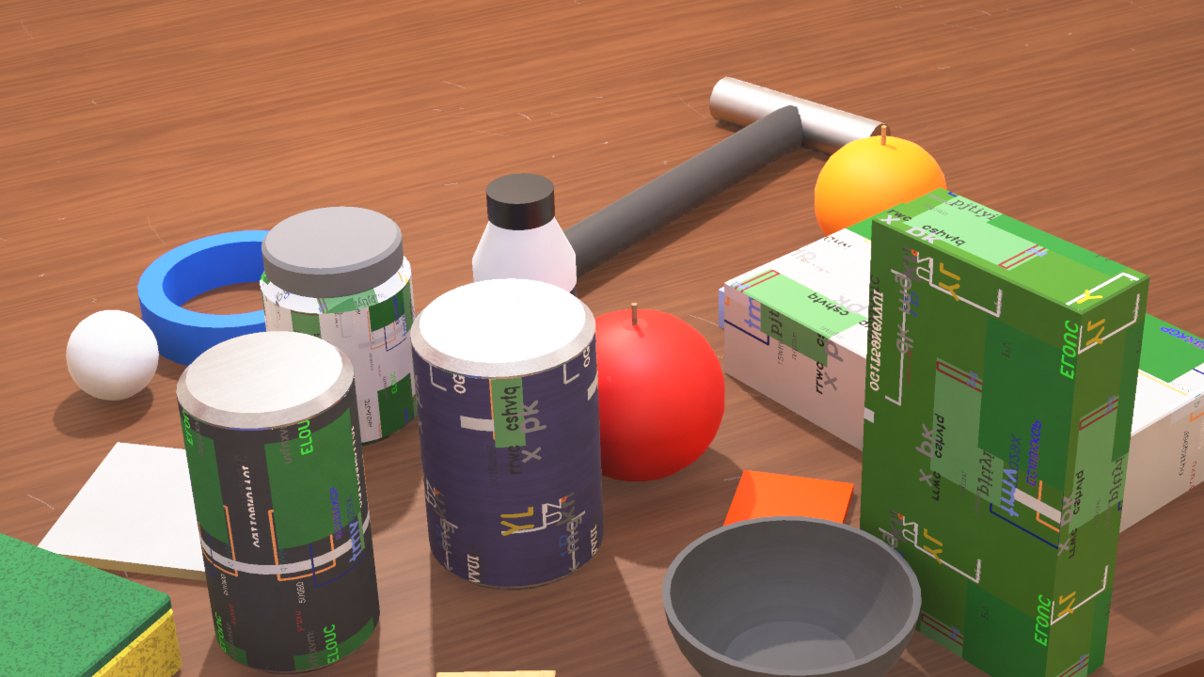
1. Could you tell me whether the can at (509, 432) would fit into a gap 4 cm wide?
no
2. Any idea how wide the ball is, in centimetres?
about 4.2 cm
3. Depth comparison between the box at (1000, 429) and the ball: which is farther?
the ball
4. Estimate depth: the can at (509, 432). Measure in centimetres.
about 80.6 cm
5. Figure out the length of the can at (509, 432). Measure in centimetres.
about 12.6 cm
